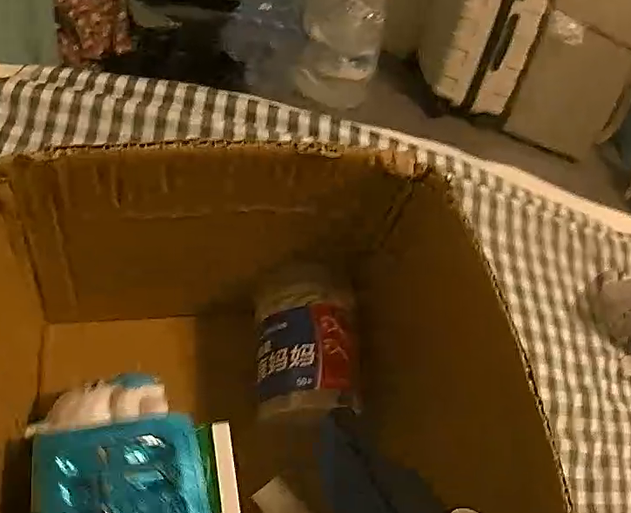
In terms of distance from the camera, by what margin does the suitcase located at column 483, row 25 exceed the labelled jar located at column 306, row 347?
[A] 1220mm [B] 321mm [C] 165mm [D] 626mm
[A]
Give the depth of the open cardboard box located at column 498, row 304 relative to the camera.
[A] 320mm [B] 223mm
[B]
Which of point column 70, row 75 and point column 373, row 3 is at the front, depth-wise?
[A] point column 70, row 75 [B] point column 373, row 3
[A]
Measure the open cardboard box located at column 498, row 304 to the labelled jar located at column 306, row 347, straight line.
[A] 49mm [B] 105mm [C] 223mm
[B]
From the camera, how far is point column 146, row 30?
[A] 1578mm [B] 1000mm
[A]
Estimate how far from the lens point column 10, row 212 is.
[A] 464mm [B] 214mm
[B]
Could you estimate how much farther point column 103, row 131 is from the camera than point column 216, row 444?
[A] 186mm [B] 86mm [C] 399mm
[A]
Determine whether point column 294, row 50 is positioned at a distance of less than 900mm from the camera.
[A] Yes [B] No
[B]
